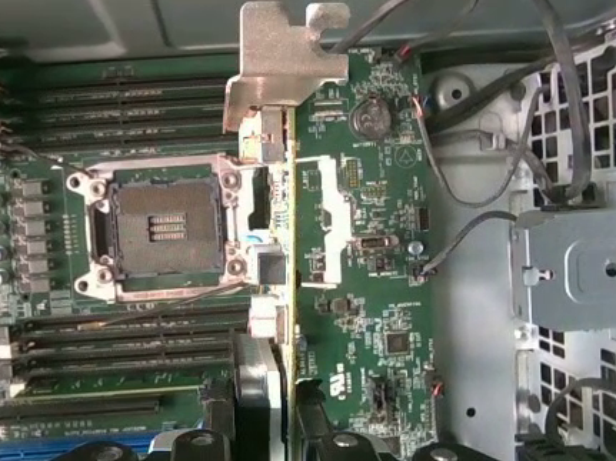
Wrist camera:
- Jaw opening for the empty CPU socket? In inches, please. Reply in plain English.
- Close to 3.3 in.
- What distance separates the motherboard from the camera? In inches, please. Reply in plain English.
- Roughly 12.1 in from the viewpoint.
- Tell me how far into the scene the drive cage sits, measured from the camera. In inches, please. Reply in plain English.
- The depth is 9.1 in.
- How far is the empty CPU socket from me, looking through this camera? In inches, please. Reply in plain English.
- Depth: 11.9 in.
